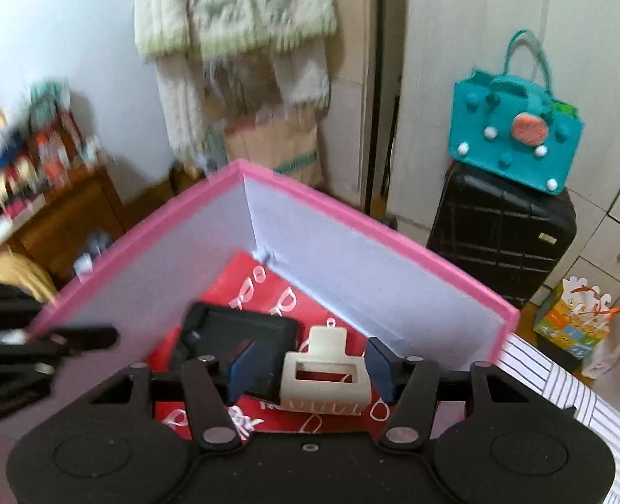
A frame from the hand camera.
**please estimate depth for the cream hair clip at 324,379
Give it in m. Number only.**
0.191

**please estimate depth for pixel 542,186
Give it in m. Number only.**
0.558

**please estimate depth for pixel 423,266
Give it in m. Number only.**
0.161

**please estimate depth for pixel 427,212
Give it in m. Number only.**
1.001

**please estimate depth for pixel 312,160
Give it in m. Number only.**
1.104

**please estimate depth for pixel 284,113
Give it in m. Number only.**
0.983

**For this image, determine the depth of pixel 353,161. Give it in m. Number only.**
1.211

